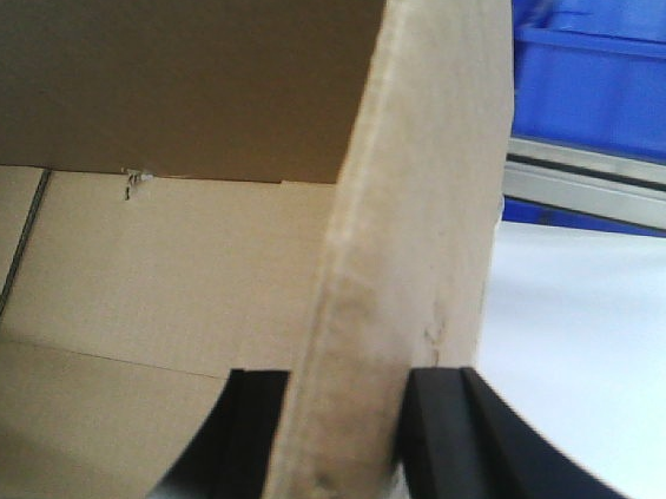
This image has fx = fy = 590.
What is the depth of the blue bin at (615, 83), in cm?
73.6
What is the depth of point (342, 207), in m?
0.08
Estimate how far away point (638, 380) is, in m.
0.59
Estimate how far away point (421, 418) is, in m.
0.09
